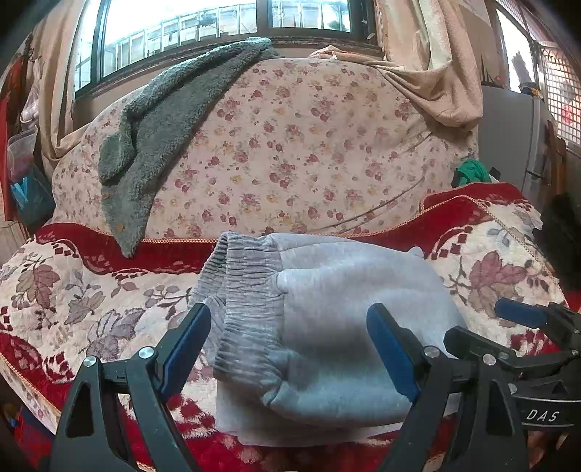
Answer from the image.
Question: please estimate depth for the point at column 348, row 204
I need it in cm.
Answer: 53.8 cm.

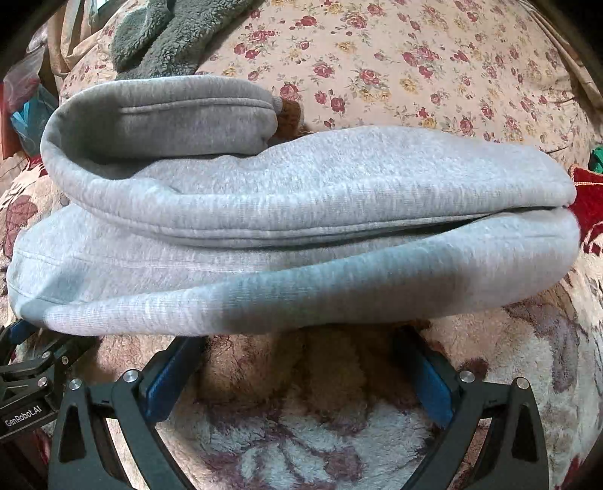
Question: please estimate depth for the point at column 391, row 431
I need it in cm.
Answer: 7.3 cm.

